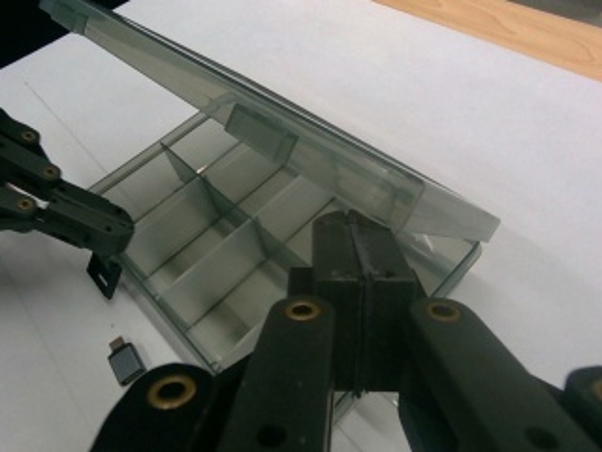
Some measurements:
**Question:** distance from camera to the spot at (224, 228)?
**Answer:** Roughly 0.271 m

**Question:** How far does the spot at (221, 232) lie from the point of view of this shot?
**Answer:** Roughly 0.270 m

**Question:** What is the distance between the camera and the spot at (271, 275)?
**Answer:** Roughly 0.245 m

